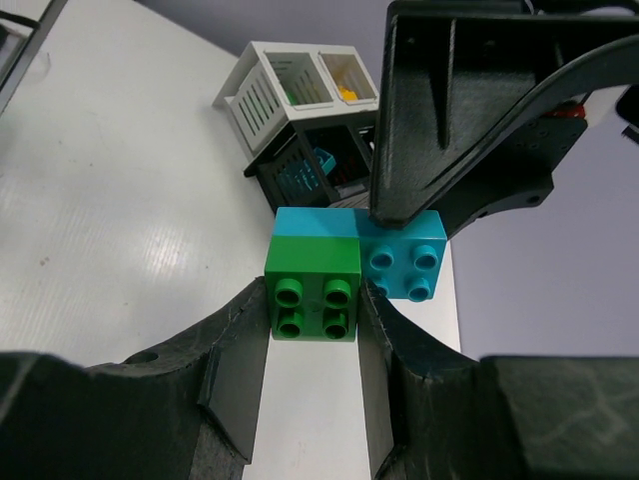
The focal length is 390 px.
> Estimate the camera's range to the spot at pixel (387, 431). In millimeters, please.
66 mm.
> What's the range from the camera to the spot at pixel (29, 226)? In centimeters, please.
37.4 cm.
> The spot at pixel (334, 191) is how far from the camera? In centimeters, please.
44.8 cm.
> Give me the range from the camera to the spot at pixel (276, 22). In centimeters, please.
60.8 cm.
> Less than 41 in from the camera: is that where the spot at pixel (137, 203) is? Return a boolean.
True
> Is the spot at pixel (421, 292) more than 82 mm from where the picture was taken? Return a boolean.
True
